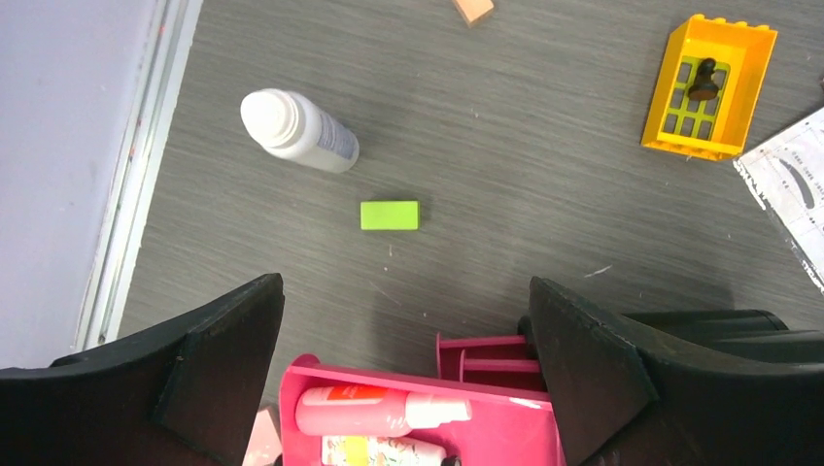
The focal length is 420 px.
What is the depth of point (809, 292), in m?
0.35
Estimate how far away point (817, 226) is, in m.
0.35
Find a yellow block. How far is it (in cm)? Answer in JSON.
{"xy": [742, 85], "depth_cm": 33.8}
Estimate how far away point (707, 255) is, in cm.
36.1
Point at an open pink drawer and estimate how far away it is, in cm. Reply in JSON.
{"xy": [505, 432], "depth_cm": 26.3}
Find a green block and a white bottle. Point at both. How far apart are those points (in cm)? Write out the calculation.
Green block: pixel (390, 215), depth: about 36.5 cm
White bottle: pixel (296, 129), depth: about 25.3 cm
Gap in the image plane: about 6.9 cm
Depth gap = 36.5 - 25.3 = 11.2 cm
Straight-line distance = sqrt(gap in the image plane^2 + depth gap^2) = sqrt(6.9^2 + 11.2^2) = 13.2 cm
